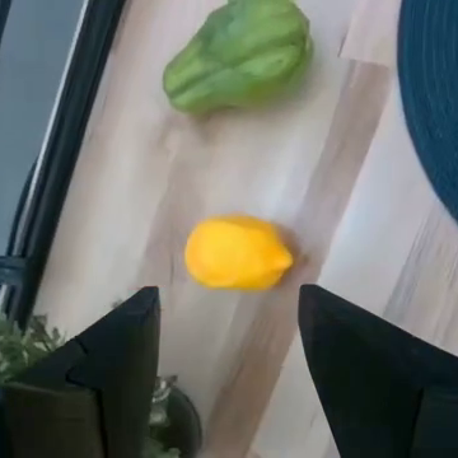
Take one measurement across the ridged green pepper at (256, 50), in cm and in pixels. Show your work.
True size ≈ 9.4 cm
Edge pixels: (168, 64), (310, 42)
Size in the image = √((310 − 168)² + (64 − 42)²) = 144 px
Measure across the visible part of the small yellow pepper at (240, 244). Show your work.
True size ≈ 4.6 cm
Edge pixels: (240, 215), (240, 289)
Size in the image = 289 − 215 = 74 px
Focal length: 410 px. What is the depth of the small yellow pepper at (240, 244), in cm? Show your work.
Depth = focal length × true size ÷ size in the image = 410 × 4.6 ÷ 74 = 25.5 cm
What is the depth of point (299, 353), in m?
0.276
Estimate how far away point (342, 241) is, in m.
0.265
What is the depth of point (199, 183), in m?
0.312
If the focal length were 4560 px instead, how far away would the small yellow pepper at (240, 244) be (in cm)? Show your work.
Depth = focal length × true size ÷ size in the image = 4560 × 4.6 ÷ 74 = 283.5 cm
